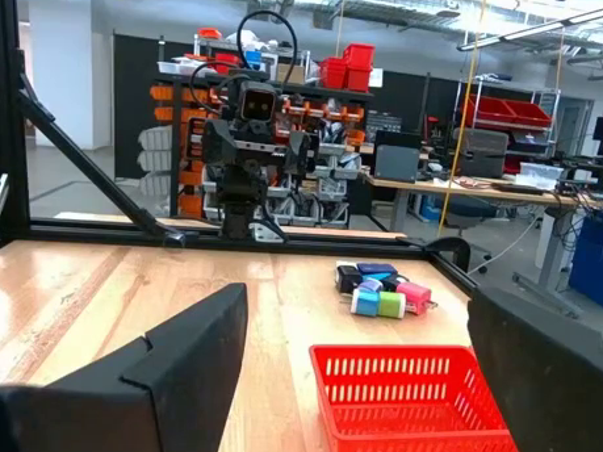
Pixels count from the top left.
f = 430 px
The extra depth of the spot at pixel (x=400, y=91) over the spot at pixel (x=185, y=400) is 4.205 metres.
The range from the camera to the spot at pixel (x=159, y=157) is 2.685 metres.
From the lens, the spot at pixel (x=245, y=242) is about 0.746 metres away.
